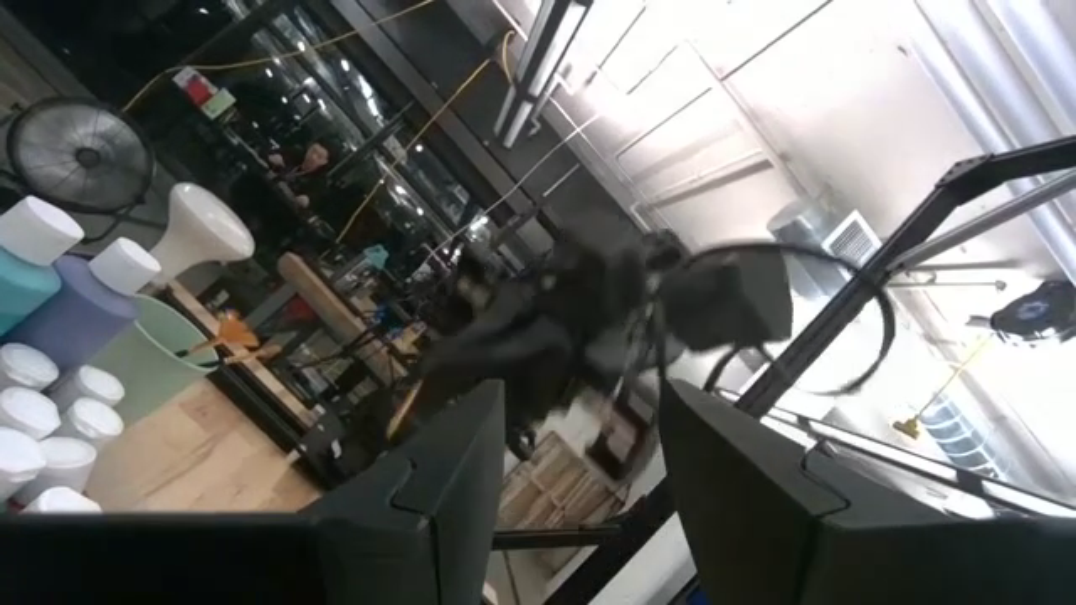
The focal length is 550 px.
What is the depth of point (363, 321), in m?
2.029
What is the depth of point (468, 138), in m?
4.534
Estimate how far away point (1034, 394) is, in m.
2.546
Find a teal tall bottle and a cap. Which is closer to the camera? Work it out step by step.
Teal tall bottle: pixel (39, 229), depth ≈ 25.9 cm
Cap: pixel (125, 266), depth ≈ 30.6 cm
Compare the depths: 25.9 < 30.6
Closer: teal tall bottle
